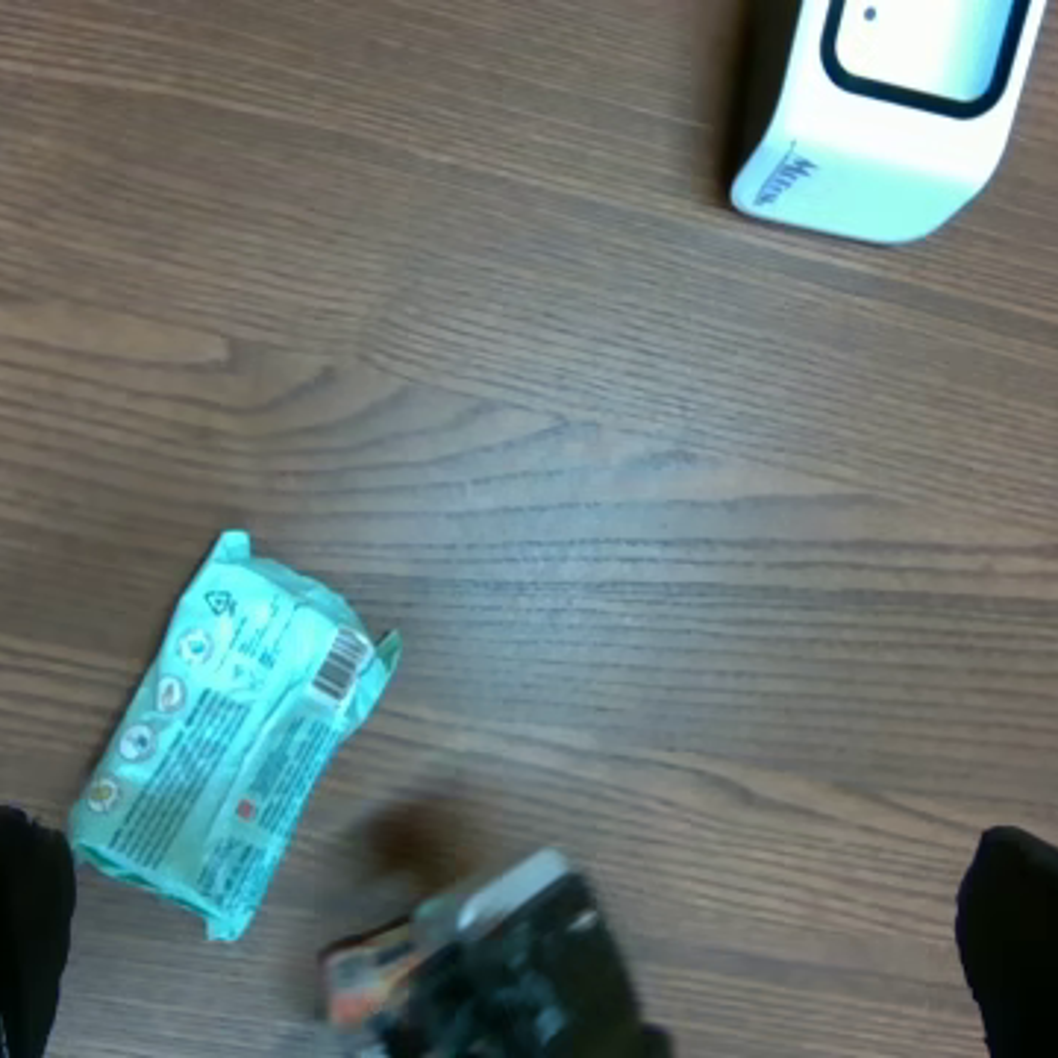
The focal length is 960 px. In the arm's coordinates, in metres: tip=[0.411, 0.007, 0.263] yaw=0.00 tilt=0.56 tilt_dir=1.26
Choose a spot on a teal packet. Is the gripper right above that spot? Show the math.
Teal packet: pixel (271, 671)
Spot straight below the gripper: (373, 676)
Error right in the image ≈ -0.036 m
Error up in the image ≈ 0.002 m
Image right, in the arm's axes = (cos(yaw), sin(yaw)) = (cos(0.00), sin(0.00)) = (1.000, 0.000)
Image up, in the arm's axes = (-sin(yaw), cos(yaw)) = (0.000, 1.000)
Move = error right × image right + error up × image up = -0.036 × (1.000, 0.000) + 0.002 × (0.000, 1.000) = (-0.036, 0.002) m
Goal = tip + move = (0.411, 0.007) + (-0.036, 0.002) = (0.375, 0.009) m
Length of the move = √((-0.036)² + 0.002²) = 0.036 m
Lined up (within 0.02 m)? 0.036 ≥ 0.02, so no
